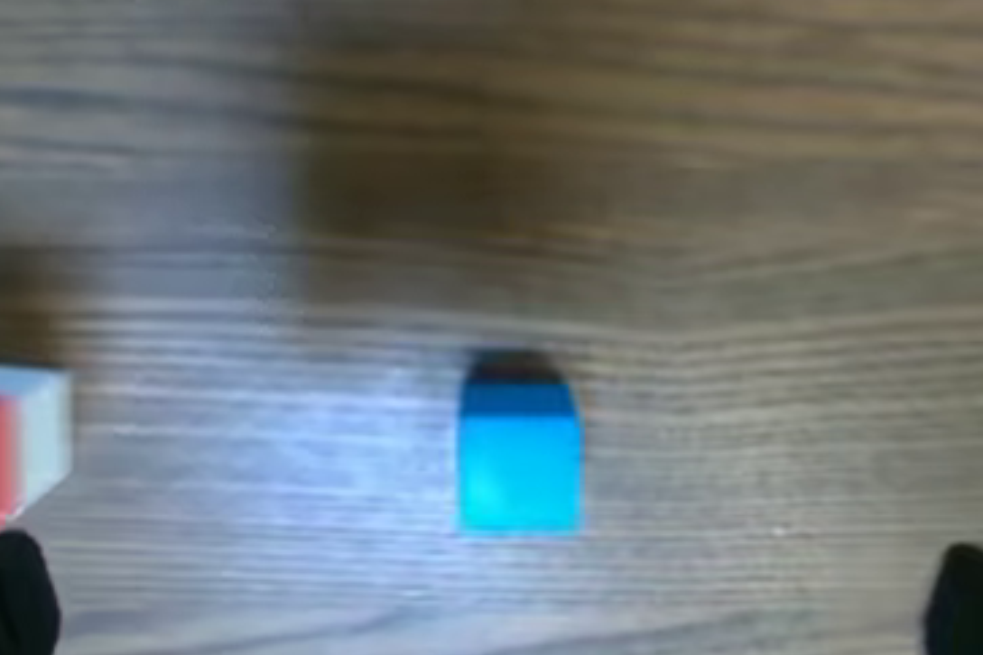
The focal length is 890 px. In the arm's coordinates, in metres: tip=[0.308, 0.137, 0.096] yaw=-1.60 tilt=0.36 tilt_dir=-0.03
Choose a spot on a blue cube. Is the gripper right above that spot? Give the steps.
Blue cube: pixel (518, 464)
Spot straight below the gripper: (483, 403)
Gap right in the picture ≈ 0.007 m
Gap up in the picture ≈ -0.012 m
Picture right, in the arm's axes = (cos(yaw), sin(yaw)) = (cos(-1.60), sin(-1.60)) = (-0.029, -1.000)
Picture up, in the arm's axes = (-sin(yaw), cos(yaw)) = (1.000, -0.029)
Move = gap right · picture right + gap up · picture up = 0.007 · (-0.029, -1.000) + (-0.012) · (1.000, -0.029) = (-0.012, -0.007) m
Goal = tip + move = (0.308, 0.137) + (-0.012, -0.007) = (0.296, 0.130) m
Distance to move = √((-0.012)² + (-0.007)²) = 0.014 m
Lined up (within 0.02 m)? 0.014 < 0.02, so yes
